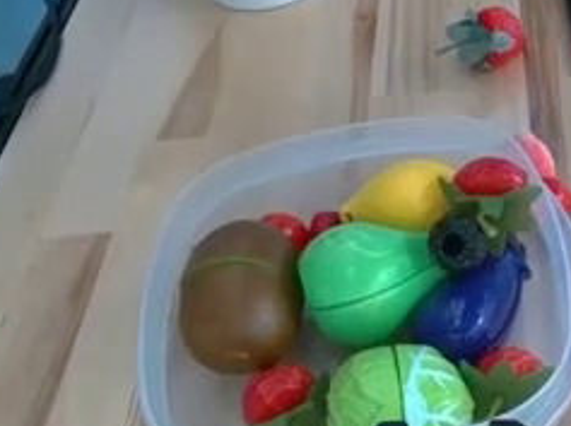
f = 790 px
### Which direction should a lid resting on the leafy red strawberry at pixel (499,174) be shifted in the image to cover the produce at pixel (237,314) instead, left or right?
left

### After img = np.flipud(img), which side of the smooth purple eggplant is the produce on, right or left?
left

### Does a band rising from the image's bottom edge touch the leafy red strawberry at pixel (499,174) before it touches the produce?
no

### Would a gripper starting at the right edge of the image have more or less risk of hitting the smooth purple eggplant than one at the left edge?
more

